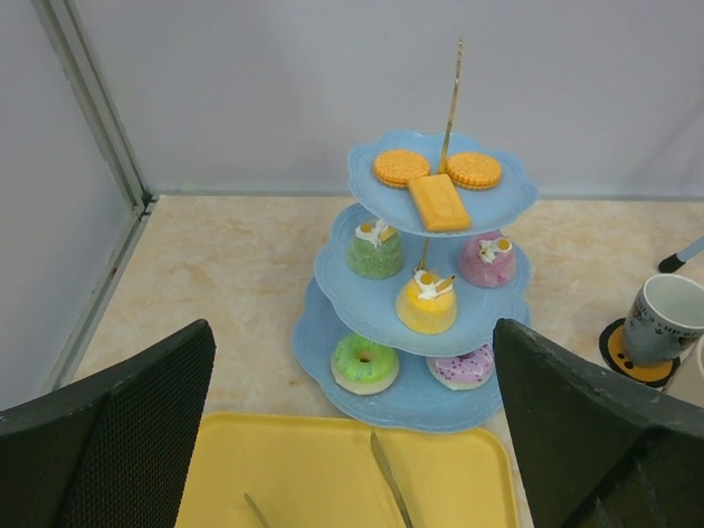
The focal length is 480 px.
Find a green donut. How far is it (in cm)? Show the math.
Position in the image: (363, 358)
Opposite edges: (334, 354), (394, 379)
Apparent size = √((394 − 334)² + (379 − 354)²) = 65 px
True size ≈ 6.5 cm
Distance = focal length × true size ÷ apparent size = 480 × 6.5 ÷ 65 = 48.0 cm
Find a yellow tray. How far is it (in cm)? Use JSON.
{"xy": [297, 461], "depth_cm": 44.8}
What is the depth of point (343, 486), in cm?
43.3
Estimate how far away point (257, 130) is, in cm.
68.1
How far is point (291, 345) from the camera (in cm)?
54.1
